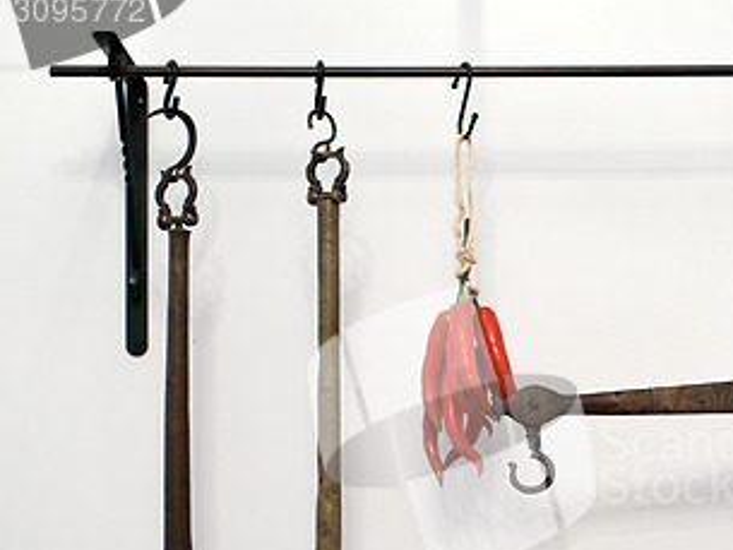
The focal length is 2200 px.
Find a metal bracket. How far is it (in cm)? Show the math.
Position in the image: (133, 186)
Endpoints: (116, 34), (142, 354)
Apparent size = √((142 − 116)² + (354 − 34)²) = 321 px
Actual size ≈ 25.7 cm
Depth = focal length × actual size / apparent size = 2200 × 25.7 / 321 = 176.1 cm
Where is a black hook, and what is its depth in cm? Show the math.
Position in the image: (176, 116)
Endpoints: (169, 61), (183, 169)
Apparent size = √((183 − 169)² + (169 − 61)²) = 109 px
Actual size ≈ 8.7 cm
Depth = focal length × actual size / apparent size = 2200 × 8.7 / 109 = 175.6 cm
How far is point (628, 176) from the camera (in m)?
1.818
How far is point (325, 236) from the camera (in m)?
1.737
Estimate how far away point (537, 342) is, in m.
1.802
